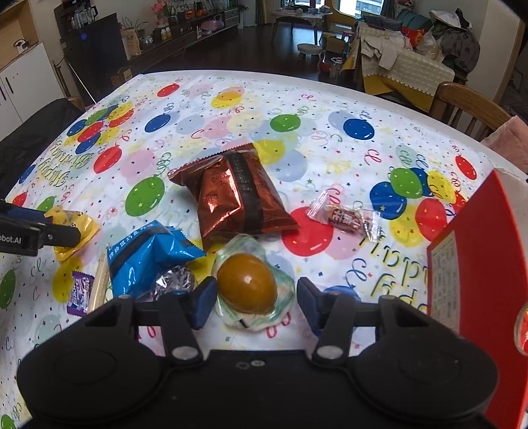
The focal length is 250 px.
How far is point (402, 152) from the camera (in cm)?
27.0
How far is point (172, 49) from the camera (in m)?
2.162
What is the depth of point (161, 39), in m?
2.040
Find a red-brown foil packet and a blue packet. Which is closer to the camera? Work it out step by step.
Red-brown foil packet: at (237, 197), depth ≈ 17.9 cm
Blue packet: at (154, 247), depth ≈ 15.7 cm
Compare the depths: 15.7 < 17.9
Closer: blue packet
